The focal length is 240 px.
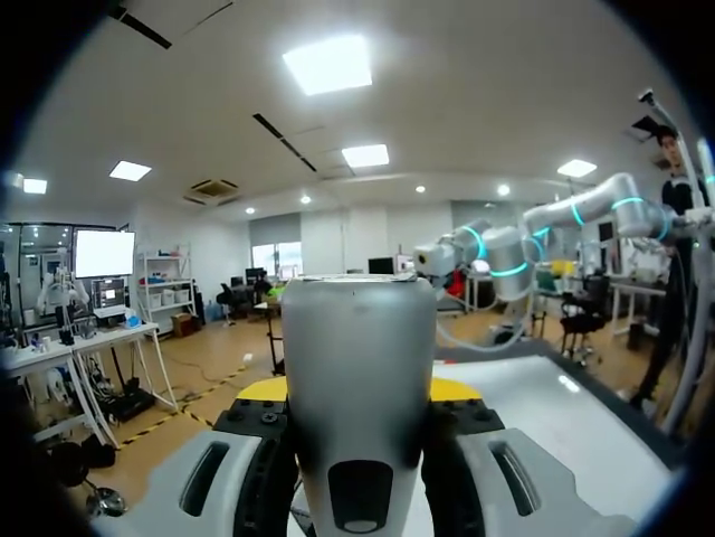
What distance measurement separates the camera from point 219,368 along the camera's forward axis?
2.20 meters

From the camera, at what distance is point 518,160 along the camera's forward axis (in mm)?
2794

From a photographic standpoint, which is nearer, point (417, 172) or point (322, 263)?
point (417, 172)

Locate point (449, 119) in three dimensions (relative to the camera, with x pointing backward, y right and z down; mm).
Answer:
(-2069, 955, -1741)

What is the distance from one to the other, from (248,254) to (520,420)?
6050mm

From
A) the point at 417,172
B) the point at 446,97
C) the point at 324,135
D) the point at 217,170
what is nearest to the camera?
the point at 446,97

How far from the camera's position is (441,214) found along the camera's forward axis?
4573 millimetres

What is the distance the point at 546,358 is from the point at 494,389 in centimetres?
27.1

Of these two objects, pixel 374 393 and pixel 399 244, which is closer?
pixel 374 393

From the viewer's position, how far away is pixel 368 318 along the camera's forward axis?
2.54 inches

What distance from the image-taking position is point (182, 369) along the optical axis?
2001mm

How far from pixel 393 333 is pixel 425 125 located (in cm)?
288.5

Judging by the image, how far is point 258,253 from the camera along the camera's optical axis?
16.902ft

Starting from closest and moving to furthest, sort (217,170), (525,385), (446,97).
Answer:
(525,385) → (446,97) → (217,170)

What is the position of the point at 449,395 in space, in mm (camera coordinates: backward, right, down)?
(-79, 34, 46)

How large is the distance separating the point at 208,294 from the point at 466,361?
521.0 centimetres

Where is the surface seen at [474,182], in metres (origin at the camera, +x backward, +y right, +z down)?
(-3.865, 2.091, -1.766)

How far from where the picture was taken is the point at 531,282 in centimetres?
49.3

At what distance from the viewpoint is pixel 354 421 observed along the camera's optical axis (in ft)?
0.21

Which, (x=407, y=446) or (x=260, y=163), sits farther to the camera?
(x=260, y=163)

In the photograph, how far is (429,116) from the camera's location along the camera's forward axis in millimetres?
2064

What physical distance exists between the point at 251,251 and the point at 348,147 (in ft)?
11.86

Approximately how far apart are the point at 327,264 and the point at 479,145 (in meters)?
3.61
